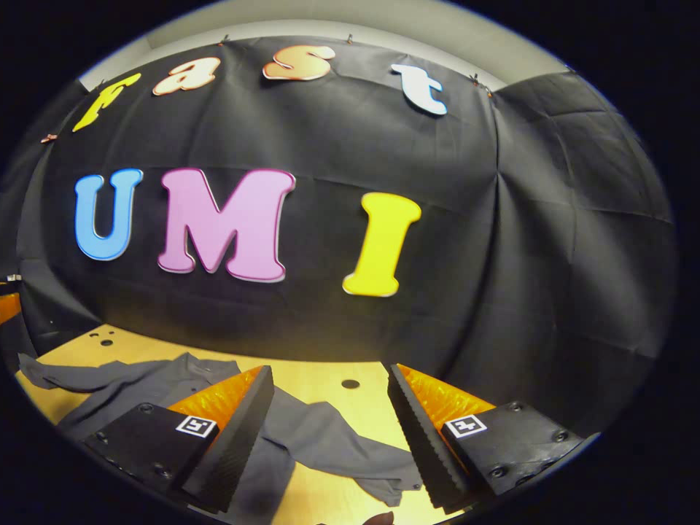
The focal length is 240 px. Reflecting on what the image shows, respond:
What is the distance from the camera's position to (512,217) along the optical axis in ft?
1.926

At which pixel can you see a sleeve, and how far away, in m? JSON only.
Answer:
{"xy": [337, 445], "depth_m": 0.334}

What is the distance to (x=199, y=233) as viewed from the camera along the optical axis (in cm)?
48.8

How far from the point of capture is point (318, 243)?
1.879ft

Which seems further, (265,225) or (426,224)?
(426,224)

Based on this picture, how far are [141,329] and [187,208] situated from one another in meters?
0.528

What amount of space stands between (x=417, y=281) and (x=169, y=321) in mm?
779

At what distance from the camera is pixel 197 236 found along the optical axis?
48.9 cm

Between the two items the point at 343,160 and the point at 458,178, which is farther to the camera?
the point at 458,178

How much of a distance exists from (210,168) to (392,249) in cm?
53.3

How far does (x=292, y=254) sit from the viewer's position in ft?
1.848

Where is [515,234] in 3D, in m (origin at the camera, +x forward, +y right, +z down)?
(0.578, 0.504, -0.099)

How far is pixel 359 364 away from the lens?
2.342 feet

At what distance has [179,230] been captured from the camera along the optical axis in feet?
1.548

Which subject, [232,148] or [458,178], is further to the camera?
[458,178]

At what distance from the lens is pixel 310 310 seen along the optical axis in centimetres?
62.3

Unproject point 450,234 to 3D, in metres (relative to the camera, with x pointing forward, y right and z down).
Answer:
(0.652, 0.301, -0.096)

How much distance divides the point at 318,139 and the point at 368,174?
0.165m
